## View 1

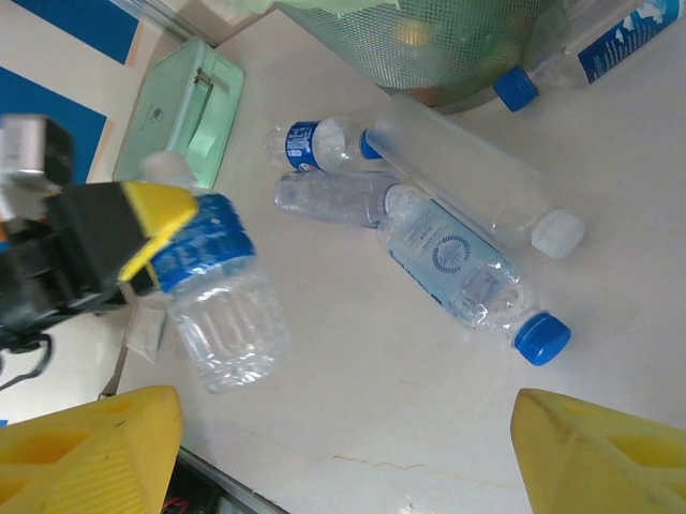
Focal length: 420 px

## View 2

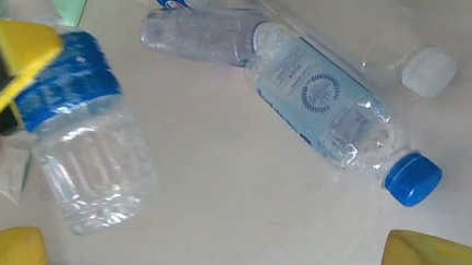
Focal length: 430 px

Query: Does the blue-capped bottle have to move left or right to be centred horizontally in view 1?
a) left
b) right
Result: a
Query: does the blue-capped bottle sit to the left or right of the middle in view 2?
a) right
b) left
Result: a
